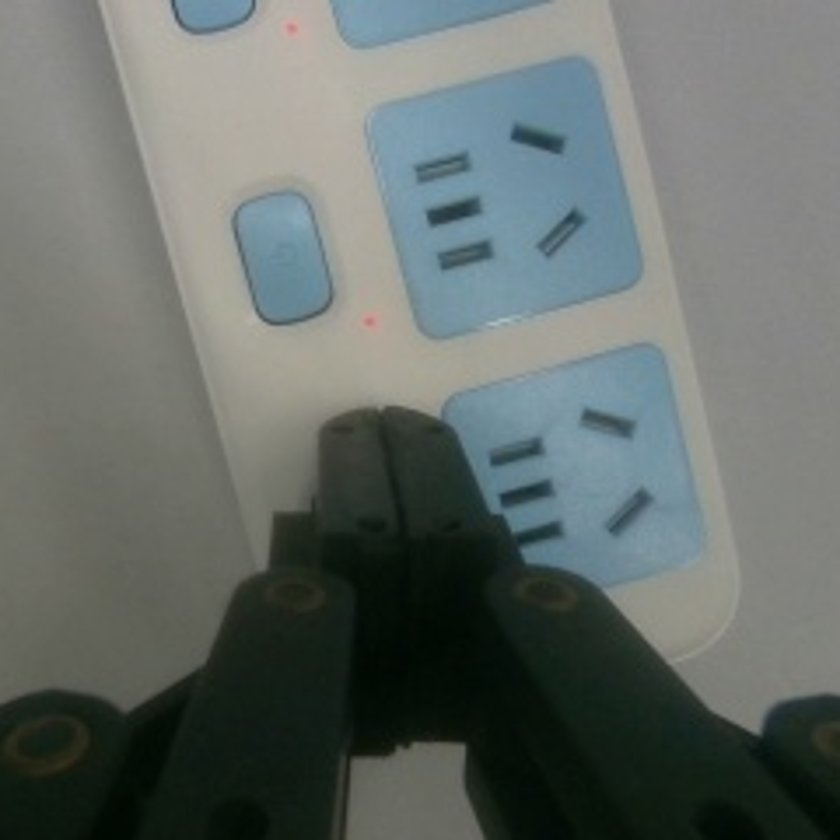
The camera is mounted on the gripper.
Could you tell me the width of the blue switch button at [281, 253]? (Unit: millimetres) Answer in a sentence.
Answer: The blue switch button at [281, 253] is roughly 10 mm across.
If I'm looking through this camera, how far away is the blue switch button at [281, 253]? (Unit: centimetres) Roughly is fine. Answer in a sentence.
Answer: The estimated depth of the blue switch button at [281, 253] from the camera is 11 cm.
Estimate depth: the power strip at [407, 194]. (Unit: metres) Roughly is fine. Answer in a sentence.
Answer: The power strip at [407, 194] lies at roughly 0.11 m from the camera.
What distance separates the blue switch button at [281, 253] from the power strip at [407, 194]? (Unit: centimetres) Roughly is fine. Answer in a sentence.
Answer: Taking depth into account, the blue switch button at [281, 253] and the power strip at [407, 194] are 2 cm apart.
